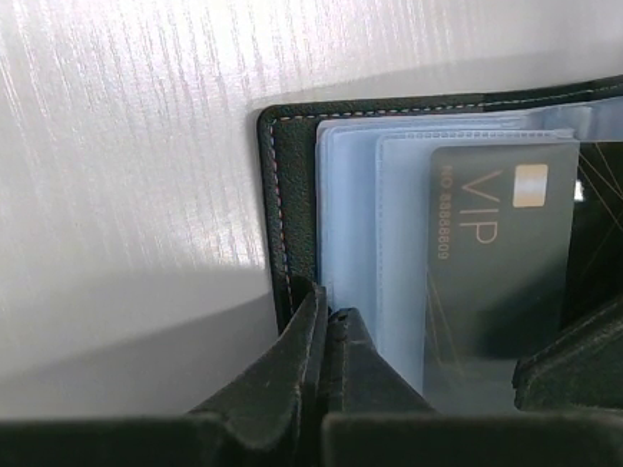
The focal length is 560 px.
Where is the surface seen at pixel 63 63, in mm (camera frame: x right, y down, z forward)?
(-49, -33, 116)

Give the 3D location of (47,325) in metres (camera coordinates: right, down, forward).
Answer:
(-0.055, 0.019, 0.121)

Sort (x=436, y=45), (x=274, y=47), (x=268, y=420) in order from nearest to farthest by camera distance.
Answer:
(x=268, y=420)
(x=274, y=47)
(x=436, y=45)

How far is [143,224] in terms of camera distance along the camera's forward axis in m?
0.128

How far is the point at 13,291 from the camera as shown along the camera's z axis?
117 millimetres

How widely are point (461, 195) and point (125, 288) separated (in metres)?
0.084

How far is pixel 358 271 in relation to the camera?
0.148 m

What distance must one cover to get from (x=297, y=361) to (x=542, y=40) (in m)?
0.145

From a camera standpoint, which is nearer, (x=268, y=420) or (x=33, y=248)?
(x=268, y=420)

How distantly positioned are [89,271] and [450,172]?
0.287 ft

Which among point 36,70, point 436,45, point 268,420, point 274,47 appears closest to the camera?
point 268,420

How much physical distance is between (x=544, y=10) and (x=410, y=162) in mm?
87

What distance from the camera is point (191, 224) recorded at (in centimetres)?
13.3

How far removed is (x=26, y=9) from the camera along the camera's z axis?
11.2 cm

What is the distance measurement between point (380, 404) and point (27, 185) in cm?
8.2

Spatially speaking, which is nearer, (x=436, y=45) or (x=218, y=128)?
(x=218, y=128)

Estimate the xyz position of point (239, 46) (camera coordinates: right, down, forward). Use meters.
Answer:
(-0.016, -0.043, 0.133)

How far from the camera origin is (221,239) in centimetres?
13.8

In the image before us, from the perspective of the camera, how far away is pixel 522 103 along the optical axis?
0.166 m

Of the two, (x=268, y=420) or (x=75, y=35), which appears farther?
(x=75, y=35)

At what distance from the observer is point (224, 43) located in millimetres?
131

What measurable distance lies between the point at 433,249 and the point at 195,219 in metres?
0.061

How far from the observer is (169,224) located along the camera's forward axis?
0.131m
